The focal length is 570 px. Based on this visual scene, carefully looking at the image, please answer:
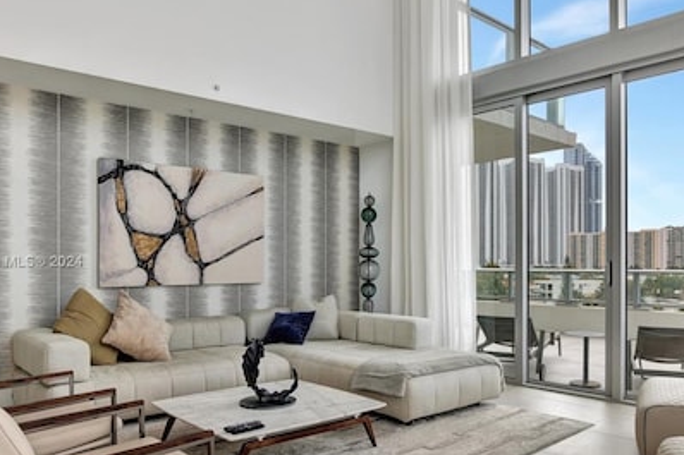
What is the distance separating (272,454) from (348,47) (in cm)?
392

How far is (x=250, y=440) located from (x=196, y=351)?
2073 mm

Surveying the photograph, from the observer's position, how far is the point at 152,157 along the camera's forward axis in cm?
524

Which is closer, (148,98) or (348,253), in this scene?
(148,98)

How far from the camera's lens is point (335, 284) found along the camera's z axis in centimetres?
628

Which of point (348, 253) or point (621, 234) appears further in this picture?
point (348, 253)

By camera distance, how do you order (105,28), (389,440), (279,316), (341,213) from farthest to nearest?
(341,213) → (279,316) → (105,28) → (389,440)

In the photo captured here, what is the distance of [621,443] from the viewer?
3.33m

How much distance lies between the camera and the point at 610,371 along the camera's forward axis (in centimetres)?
444

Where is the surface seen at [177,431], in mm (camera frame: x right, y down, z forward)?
(-1085, 1379, 3915)

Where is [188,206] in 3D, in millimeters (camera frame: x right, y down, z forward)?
(-1347, -171, 5330)

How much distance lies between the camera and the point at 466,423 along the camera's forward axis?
385 cm

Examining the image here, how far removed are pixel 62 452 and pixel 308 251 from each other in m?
3.62

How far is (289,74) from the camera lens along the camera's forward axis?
5278 mm

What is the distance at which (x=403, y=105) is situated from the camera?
19.7 feet

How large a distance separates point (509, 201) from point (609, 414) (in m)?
2.18

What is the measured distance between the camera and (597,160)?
15.4 ft

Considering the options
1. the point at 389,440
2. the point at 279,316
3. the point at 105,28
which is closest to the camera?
the point at 389,440

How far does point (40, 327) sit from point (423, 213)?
341 centimetres

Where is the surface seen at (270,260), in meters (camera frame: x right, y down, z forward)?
(-0.69, 0.34, 5.83)

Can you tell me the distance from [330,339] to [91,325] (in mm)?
2057

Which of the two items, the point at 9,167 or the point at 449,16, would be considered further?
the point at 449,16

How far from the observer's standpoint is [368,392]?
4.06 m
